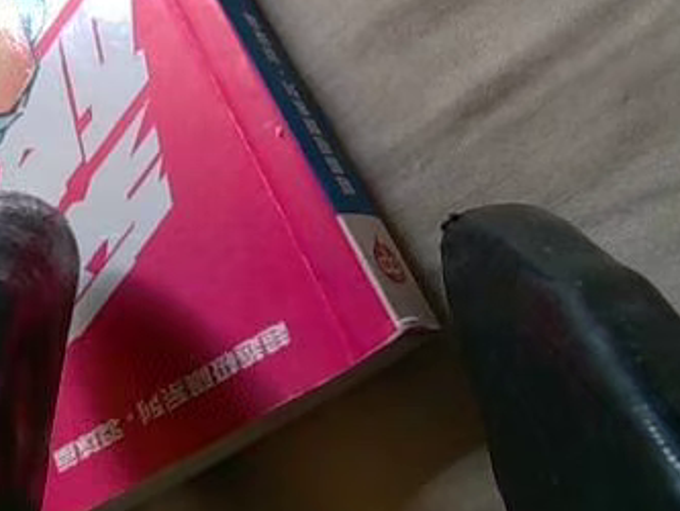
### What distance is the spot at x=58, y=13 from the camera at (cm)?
11.9 centimeters or so.

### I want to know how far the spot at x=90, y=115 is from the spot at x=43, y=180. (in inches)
Roughly 0.5 inches.

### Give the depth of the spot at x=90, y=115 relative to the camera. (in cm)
Around 11.4 centimeters.

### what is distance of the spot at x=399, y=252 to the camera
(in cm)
10.6 centimeters, roughly.

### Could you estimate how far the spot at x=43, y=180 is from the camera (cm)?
11.6 centimeters or so.

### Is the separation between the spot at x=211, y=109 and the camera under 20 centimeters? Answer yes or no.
Yes

